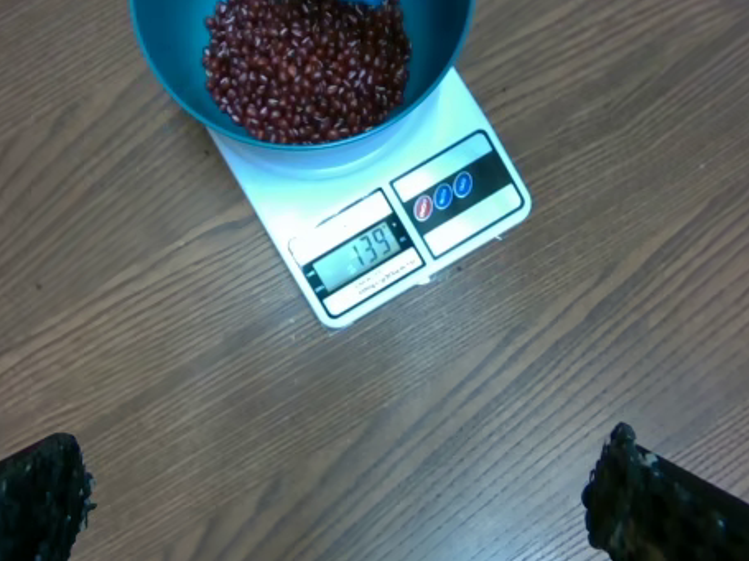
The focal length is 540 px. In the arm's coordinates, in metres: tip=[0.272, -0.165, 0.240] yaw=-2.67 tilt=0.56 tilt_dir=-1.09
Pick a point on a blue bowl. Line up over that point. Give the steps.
Blue bowl: pixel (173, 2)
Spot straight below the gripper: (349, 369)
Error right in the picture: about -0.098 m
Error up in the picture: about 0.200 m
Picture right, in the arm's axes = (cos(yaw), sin(yaw)) = (cos(-2.67), sin(-2.67)) = (-0.891, -0.454)
Picture up, in the arm's axes = (-sin(yaw), cos(yaw)) = (0.454, -0.891)
Move = error right * picture right + error up * picture up = -0.098 * (-0.891, -0.454) + 0.200 * (0.454, -0.891) = (0.178, -0.134) m
New position = tip + move = (0.272, -0.165) + (0.178, -0.134) = (0.450, -0.299) m
Distance to move = sqrt(0.178^2 + (-0.134)^2) = 0.223 m
Lined up already (within 0.02 m)? 0.223 >= 0.02, so no
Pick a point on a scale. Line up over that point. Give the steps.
Scale: pixel (377, 208)
Spot straight below the gripper: (349, 369)
Error right in the picture: about 0.016 m
Error up in the picture: about 0.100 m
Picture right, in the arm's axes = (cos(yaw), sin(yaw)) = (cos(-2.67), sin(-2.67)) = (-0.891, -0.454)
Picture up, in the arm's axes = (-sin(yaw), cos(yaw)) = (0.454, -0.891)
Move = error right * picture right + error up * picture up = 0.016 * (-0.891, -0.454) + 0.100 * (0.454, -0.891) = (0.031, -0.096) m
New position = tip + move = (0.272, -0.165) + (0.031, -0.096) = (0.303, -0.261) m
Distance to move = sqrt(0.031^2 + (-0.096)^2) = 0.101 m
Lined up already (within 0.02 m)? 0.101 >= 0.02, so no
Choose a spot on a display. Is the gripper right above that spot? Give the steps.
Display: pixel (374, 247)
Spot straight below the gripper: (349, 369)
Error right in the picture: about 0.014 m
Error up in the picture: about 0.076 m
Picture right, in the arm's axes = (cos(yaw), sin(yaw)) = (cos(-2.67), sin(-2.67)) = (-0.891, -0.454)
Picture up, in the arm's axes = (-sin(yaw), cos(yaw)) = (0.454, -0.891)
Move = error right * picture right + error up * picture up = 0.014 * (-0.891, -0.454) + 0.076 * (0.454, -0.891) = (0.022, -0.074) m
New position = tip + move = (0.272, -0.165) + (0.022, -0.074) = (0.294, -0.239) m
Distance to move = sqrt(0.022^2 + (-0.074)^2) = 0.077 m
Lined up (within 0.02 m)? 0.077 >= 0.02, so no
